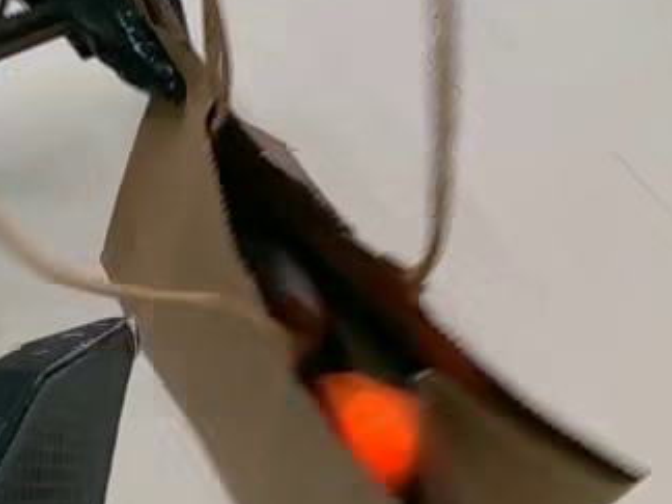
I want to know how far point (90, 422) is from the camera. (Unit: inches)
Depth: 3.4 in.
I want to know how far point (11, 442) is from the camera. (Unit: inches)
Depth: 2.7 in.
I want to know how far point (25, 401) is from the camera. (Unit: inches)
Depth: 2.8 in.
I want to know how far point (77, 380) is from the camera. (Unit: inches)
Depth: 3.3 in.
